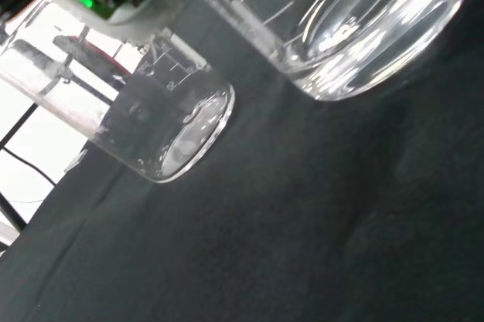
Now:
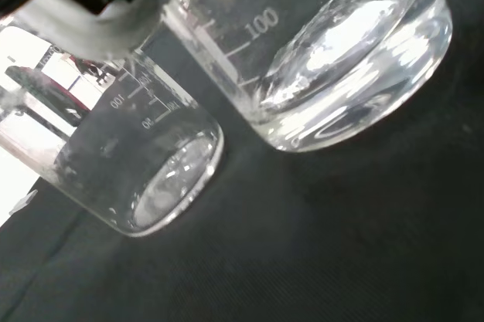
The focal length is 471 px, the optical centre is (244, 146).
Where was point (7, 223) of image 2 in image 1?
[62, 179]
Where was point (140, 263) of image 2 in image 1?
[166, 203]
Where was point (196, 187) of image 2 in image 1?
[210, 140]
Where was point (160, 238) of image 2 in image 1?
[182, 182]
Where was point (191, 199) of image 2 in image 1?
[204, 151]
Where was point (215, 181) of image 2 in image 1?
[225, 135]
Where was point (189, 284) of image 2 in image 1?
[201, 214]
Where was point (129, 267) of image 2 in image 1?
[158, 206]
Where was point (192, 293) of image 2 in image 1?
[202, 220]
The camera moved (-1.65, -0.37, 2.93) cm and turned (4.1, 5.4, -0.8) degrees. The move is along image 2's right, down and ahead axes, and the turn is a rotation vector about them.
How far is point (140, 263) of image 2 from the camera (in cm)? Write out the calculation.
Match in image 1: (166, 203)
Lens distortion: small
With the camera's turn undone = (166, 203) rotated by (-4.1, -5.4, 0.8) degrees = (117, 238)
Parallax in y = 238 − 263 = -25 px
Pixels from centre = 238 − 146 = 92 px
Depth = (focal length × move down − pixels from centre × move ahead) ÷ parallax = (471 × (-0.37) − 92 × 2.93) ÷ (-25) = (-174.27 − 269.56) ÷ (-25) = -443.83 ÷ (-25) = 17.8 cm
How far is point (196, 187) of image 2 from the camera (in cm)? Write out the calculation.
Match in image 1: (210, 140)
Lens distortion: small
With the camera's turn undone = (210, 140) rotated by (-4.1, -5.4, 0.8) degrees = (165, 173)
Parallax in x = 165 − 196 = -31 px
Pixels from centre = 165 − 244 = -79 px
Depth = (focal length × move right − pixels from centre × move ahead) ÷ parallax = (471 × (-1.65) − (-79) × 2.93) ÷ (-31) = (-777.15 − (-231.47)) ÷ (-31) = -545.68 ÷ (-31) = 17.6 cm
